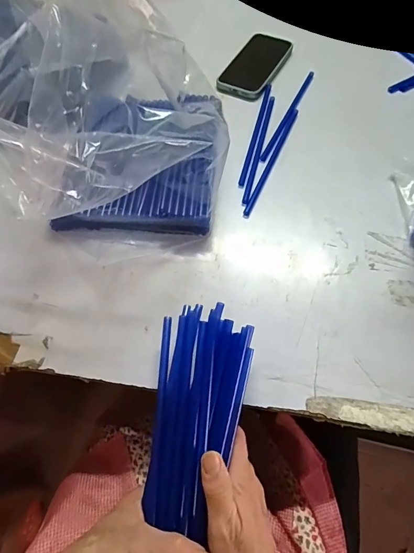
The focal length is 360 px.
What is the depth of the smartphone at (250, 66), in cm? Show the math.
Opposite edges: (277, 37), (232, 95)
Real size across the line of sight ≈ 12.3 cm
Apparent size = √((277 − 232)² + (95 − 37)²) = 73 px
Distance = focal length × real size ÷ apparent size = 360 × 12.3 ÷ 73 = 60.7 cm
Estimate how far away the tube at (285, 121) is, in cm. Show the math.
Opposite edges: (313, 72), (261, 162)
Real size across the line of sight ≈ 16.0 cm
Apparent size = √((313 − 261)² + (162 − 72)²) = 104 px
Distance = focal length × real size ÷ apparent size = 360 × 16.0 ÷ 104 = 55.4 cm
